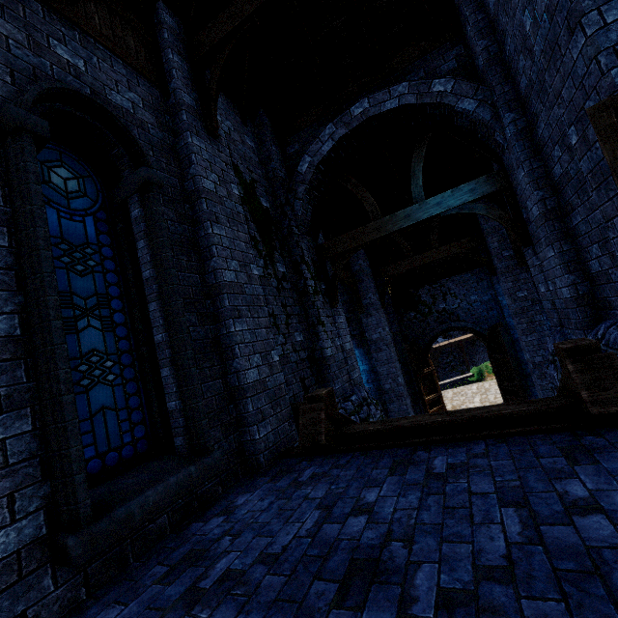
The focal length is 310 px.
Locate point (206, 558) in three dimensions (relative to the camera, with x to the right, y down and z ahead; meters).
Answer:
(-0.82, 2.00, 2.48)

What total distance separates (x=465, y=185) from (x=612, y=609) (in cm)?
693

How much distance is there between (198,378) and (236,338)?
73cm

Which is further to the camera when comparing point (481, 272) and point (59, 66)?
point (481, 272)

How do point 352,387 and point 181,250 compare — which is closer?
point 181,250

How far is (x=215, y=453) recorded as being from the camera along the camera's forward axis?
11.3 feet

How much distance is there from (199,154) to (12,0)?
2.24 meters

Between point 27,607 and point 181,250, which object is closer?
point 27,607

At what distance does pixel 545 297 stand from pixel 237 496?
22.4ft

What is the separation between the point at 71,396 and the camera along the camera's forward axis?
7.92ft

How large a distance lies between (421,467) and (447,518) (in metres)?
0.86

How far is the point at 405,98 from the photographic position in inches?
249

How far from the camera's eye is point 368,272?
42.4ft

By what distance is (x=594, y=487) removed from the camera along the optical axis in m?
2.13

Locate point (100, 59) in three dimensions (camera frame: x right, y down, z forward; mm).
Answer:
(-2682, -3217, 3982)

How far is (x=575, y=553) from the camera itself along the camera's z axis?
1.65m

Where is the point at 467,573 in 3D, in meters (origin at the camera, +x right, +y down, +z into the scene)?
(0.88, 1.46, 1.70)

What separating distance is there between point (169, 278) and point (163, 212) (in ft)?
2.81

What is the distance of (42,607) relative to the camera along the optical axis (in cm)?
214

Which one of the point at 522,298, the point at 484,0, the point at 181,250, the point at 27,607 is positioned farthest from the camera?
the point at 522,298

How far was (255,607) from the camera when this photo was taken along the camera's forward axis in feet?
6.07

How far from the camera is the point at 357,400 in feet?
23.6

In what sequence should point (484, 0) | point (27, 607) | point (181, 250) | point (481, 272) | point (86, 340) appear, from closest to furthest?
point (27, 607), point (86, 340), point (181, 250), point (484, 0), point (481, 272)
